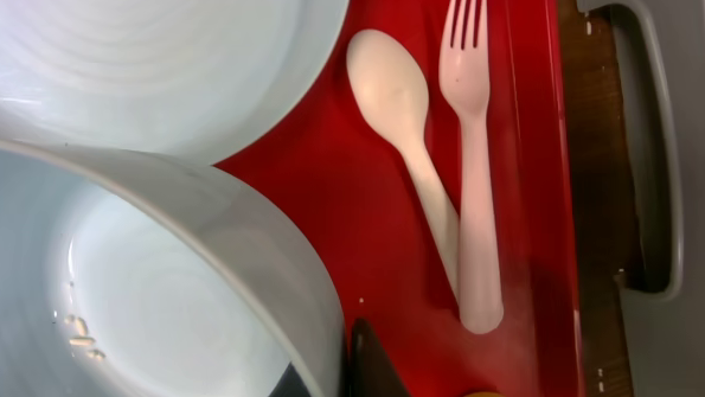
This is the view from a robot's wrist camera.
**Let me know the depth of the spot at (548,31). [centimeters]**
Approx. 17.9 centimeters.

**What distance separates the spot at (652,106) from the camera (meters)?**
Approx. 0.183 meters.

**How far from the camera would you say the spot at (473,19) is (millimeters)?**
Approx. 177 millimeters.

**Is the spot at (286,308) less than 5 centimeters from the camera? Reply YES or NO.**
NO.

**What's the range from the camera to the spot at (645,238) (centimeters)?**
Approx. 21.4 centimeters.

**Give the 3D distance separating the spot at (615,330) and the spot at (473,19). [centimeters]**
Approx. 19.3 centimeters.

